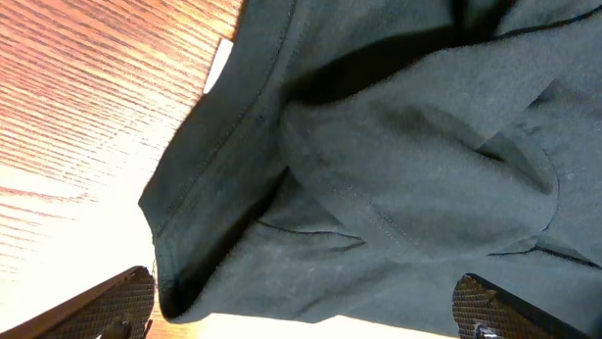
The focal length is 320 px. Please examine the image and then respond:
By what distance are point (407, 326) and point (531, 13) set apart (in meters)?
0.237

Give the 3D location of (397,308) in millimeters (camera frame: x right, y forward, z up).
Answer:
(76, 247, -109)

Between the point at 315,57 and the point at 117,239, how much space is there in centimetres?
15.0

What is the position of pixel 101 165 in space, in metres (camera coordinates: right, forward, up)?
(-0.100, 0.159, 0.002)

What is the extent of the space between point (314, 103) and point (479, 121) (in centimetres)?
8.2

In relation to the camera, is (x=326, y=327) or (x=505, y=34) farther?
(x=326, y=327)

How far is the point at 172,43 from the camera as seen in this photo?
13.5 cm

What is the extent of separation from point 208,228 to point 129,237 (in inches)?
1.90

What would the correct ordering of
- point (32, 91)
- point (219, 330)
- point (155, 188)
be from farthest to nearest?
1. point (219, 330)
2. point (155, 188)
3. point (32, 91)

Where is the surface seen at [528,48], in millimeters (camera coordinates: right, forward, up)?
(102, 140, 54)

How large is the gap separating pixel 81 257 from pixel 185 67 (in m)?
0.133

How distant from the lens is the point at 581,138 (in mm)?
173

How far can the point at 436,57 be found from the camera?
5.41 inches

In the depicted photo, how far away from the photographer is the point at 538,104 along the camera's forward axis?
0.161 meters

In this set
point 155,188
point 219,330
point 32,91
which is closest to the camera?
point 32,91

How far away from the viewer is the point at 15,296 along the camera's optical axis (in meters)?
0.197

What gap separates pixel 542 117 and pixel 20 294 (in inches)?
12.63

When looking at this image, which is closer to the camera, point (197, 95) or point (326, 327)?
point (197, 95)

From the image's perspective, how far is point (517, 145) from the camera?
171 mm

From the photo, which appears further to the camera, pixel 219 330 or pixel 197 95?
pixel 219 330

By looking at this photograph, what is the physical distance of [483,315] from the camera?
3.12 inches

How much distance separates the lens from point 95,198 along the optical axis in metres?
0.168

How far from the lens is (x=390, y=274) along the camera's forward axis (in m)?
0.218
